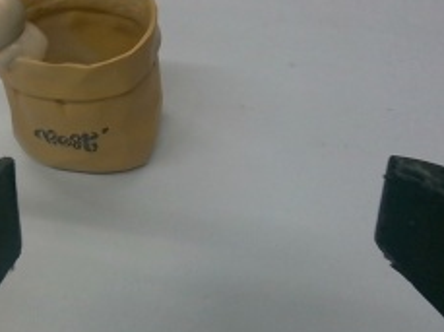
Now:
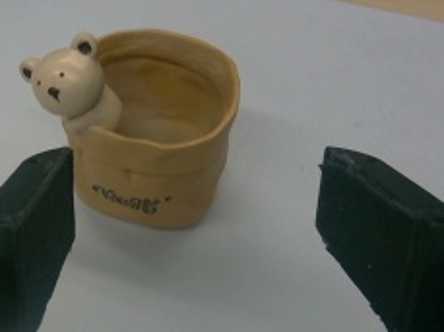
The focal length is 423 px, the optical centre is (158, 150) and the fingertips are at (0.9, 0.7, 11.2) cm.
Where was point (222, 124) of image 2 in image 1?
[143, 38]
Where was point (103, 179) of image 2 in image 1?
[41, 119]
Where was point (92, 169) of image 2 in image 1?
[29, 111]
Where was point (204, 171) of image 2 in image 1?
[134, 93]
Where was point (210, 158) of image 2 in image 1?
[137, 76]
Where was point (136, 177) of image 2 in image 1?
[70, 108]
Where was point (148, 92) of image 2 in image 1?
[83, 48]
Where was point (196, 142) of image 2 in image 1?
[120, 57]
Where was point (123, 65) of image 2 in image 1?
[54, 19]
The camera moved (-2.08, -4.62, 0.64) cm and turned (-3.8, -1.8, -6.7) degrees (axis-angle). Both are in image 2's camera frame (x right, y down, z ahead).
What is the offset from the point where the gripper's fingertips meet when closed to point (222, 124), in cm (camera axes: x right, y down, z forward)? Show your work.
Same point in image 1: (143, 38)
Lens distortion: small
Without the rotation = (143, 38) rotated by (3.8, 1.8, 6.7) degrees = (171, 7)
Shift in y = 7 − 124 = -117 px
Pixels from centre = 7 − 150 = -143 px
Depth = (focal length × move down − pixels from centre × move ahead) / shift = (423 × (-4.62) − (-143) × 0.64) / (-117) = (-1954.26 − (-91.52)) / (-117) = -1862.74 / (-117) = 15.9 cm
Right of the camera = (x − centre x) × depth / focal length = (222 − 158) × 15.9 / 423 = 2.4 cm
Down from the camera = (y − centre y) × depth / focal length = (124 − 150) × 15.9 / 423 = -1.0 cm
Offset = (right, down, depth) − fingertips = (2.4, -1.0, 15.9) − (0.9, 0.7, 11.2) = (1.5, -1.7, 4.7) cm
Would the fingertips close on that exact spot? no
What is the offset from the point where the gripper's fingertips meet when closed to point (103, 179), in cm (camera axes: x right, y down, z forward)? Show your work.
Same point in image 1: (41, 119)
Lens distortion: small
Without the rotation = (41, 119) rotated by (3.8, 1.8, 6.7) degrees = (60, 78)
Shift in y = 78 − 179 = -101 px
Pixels from centre = 78 − 150 = -72 px
Depth = (focal length × move down − pixels from centre × move ahead) / shift = (423 × (-4.62) − (-72) × 0.64) / (-101) = (-1954.26 − (-46.08)) / (-101) = -1908.18 / (-101) = 18.9 cm
Right of the camera = (x − centre x) × depth / focal length = (103 − 158) × 18.9 / 423 = -2.5 cm
Down from the camera = (y − centre y) × depth / focal length = (179 − 150) × 18.9 / 423 = 1.3 cm
Offset = (right, down, depth) − fingertips = (-2.5, 1.3, 18.9) − (0.9, 0.7, 11.2) = (-3.4, 0.6, 7.7) cm
Would the fingertips close on that exact spot? no
